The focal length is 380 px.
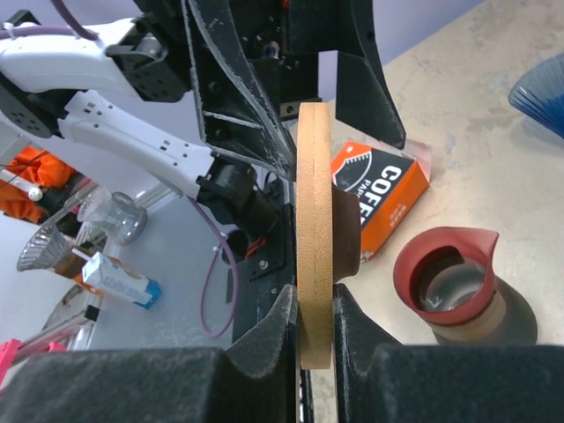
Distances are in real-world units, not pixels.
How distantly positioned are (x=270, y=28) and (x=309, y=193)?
0.15 metres

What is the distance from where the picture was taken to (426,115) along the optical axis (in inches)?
21.42

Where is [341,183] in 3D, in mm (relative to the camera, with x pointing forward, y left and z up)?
(506, -80, 37)

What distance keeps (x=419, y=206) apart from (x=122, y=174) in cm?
68.2

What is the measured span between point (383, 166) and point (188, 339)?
0.40 metres

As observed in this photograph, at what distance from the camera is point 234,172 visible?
1.751 feet

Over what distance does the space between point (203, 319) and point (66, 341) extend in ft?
1.14

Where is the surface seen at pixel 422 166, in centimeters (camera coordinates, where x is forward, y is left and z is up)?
(50.1, -19.0, 6.0)

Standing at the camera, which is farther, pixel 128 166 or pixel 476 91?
pixel 128 166

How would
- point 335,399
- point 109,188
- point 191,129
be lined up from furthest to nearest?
point 109,188
point 191,129
point 335,399

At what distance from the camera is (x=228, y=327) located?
22.36 inches

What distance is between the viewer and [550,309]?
323 millimetres

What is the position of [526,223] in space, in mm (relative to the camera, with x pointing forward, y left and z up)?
(375, -255, -12)

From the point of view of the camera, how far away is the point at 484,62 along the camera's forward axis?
52.6 cm

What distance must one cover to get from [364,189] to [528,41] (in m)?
0.31

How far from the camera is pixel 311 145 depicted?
130 mm

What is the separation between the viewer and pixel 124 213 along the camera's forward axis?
899 mm

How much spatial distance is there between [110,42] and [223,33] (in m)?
0.22

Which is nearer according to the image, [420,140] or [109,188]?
[420,140]

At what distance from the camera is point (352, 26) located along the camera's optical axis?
0.25 metres

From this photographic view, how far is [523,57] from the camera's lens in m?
0.49

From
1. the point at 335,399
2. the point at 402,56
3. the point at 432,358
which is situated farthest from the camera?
the point at 402,56

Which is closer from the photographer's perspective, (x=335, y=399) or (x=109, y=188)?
(x=335, y=399)
